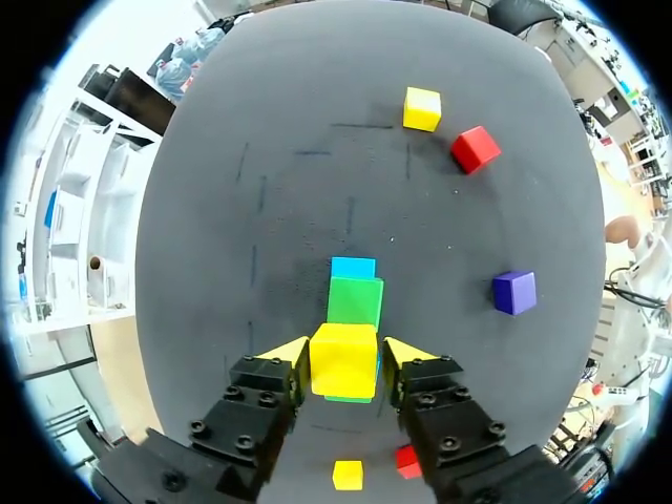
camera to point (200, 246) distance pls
20 centimetres, roughly.

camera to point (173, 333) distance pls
20 centimetres, roughly.

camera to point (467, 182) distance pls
17 centimetres, roughly.

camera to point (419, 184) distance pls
18 centimetres, roughly.

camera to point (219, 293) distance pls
19 centimetres, roughly.

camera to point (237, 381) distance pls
7 centimetres, roughly.

